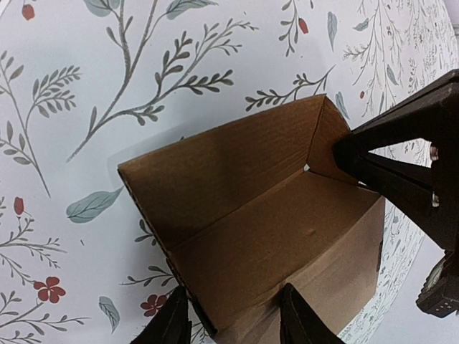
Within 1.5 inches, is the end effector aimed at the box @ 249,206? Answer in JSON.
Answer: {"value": true}
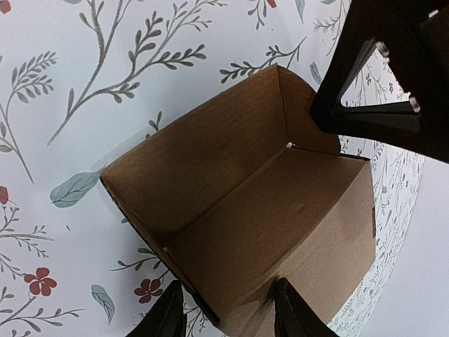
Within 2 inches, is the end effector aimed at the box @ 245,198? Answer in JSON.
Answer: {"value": true}
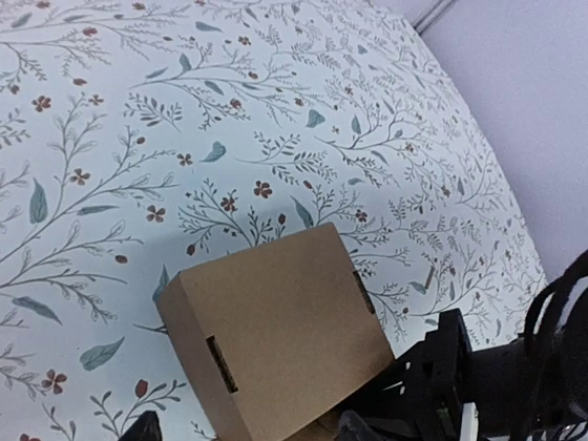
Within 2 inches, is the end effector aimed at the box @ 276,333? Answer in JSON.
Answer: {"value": true}
